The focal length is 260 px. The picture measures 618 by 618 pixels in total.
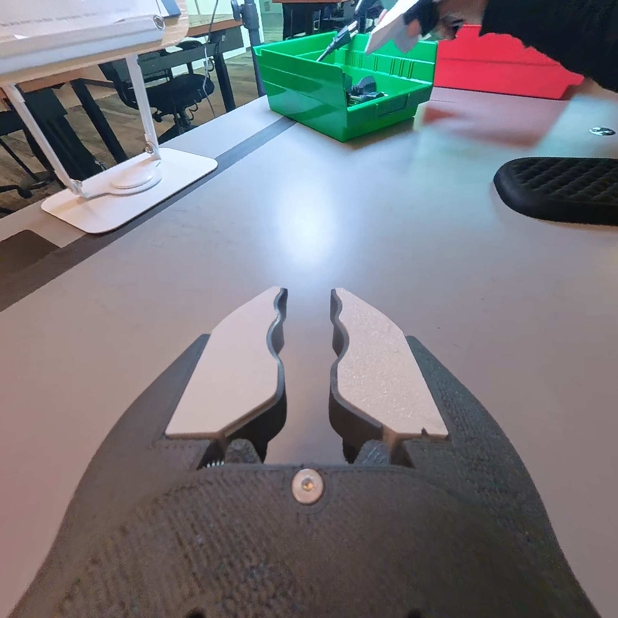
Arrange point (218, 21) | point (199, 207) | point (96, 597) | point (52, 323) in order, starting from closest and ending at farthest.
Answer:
point (96, 597)
point (52, 323)
point (199, 207)
point (218, 21)

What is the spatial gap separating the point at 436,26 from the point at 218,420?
21.39 inches

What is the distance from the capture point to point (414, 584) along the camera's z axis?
0.128ft

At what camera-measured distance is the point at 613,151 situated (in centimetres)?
38.4

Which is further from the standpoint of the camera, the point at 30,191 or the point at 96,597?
the point at 30,191

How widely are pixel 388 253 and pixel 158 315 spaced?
0.786 feet

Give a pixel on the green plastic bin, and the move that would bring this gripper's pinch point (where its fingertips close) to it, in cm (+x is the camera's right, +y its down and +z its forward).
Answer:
[311, 90], offset (0.4, -37.3, 30.9)

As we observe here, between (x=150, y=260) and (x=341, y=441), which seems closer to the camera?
(x=341, y=441)

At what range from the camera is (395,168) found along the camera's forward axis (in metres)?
0.39

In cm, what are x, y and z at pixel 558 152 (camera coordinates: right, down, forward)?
(38.0, -23.9, 39.5)

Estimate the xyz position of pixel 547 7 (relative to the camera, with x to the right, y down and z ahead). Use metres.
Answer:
(0.285, -0.361, 0.310)

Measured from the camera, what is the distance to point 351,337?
0.09 meters

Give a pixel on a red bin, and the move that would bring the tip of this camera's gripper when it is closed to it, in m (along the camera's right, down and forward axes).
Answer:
[501,67], offset (0.402, -0.496, 0.397)

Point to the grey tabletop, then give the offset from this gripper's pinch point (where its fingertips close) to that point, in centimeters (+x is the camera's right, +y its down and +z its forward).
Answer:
(384, 234), offset (8.8, -7.7, 15.5)

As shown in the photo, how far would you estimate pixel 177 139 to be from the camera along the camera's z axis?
1.692 feet

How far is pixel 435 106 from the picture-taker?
548 mm

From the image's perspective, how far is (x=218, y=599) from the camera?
0.04 meters

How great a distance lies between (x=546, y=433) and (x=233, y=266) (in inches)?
11.43

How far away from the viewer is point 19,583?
138mm

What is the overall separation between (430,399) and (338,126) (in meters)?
0.51
